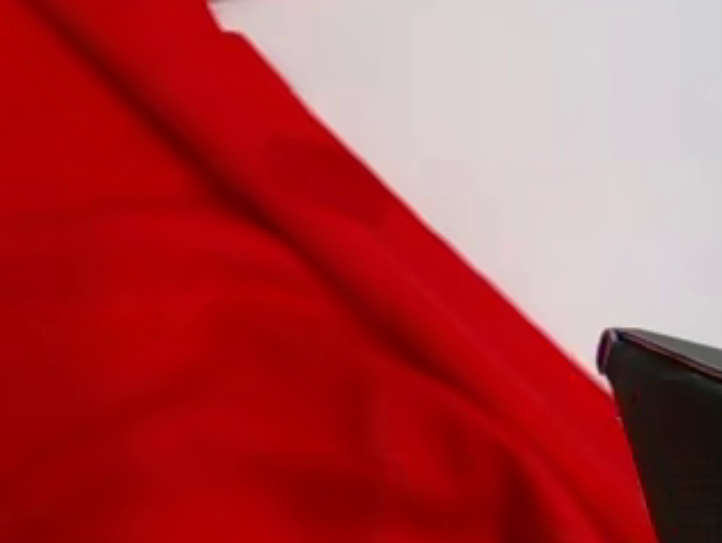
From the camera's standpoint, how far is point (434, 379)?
202mm

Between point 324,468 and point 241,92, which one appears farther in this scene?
point 241,92

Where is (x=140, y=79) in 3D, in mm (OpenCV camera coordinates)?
(-64, -56, 254)

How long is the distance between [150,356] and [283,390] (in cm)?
3.2

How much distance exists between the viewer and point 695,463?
0.09 metres

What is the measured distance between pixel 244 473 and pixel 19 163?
11.2cm

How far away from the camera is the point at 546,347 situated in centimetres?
20.9

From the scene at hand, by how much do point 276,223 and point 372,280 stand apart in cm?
3.0

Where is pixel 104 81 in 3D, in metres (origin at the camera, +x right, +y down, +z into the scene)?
(-0.076, -0.056, 0.258)

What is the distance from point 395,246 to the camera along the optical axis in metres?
0.23

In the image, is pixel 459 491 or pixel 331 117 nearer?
pixel 459 491

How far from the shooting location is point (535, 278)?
0.23 meters

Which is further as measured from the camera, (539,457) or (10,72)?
(10,72)

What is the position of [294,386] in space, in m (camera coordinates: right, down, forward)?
(-0.015, 0.026, 0.201)

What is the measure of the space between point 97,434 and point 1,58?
134 millimetres

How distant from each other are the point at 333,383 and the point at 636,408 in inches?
4.22

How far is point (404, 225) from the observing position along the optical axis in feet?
0.76

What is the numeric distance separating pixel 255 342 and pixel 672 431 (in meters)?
0.13

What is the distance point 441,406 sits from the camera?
0.20 m

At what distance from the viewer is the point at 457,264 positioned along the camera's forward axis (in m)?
0.22

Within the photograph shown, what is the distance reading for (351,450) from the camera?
7.55 inches
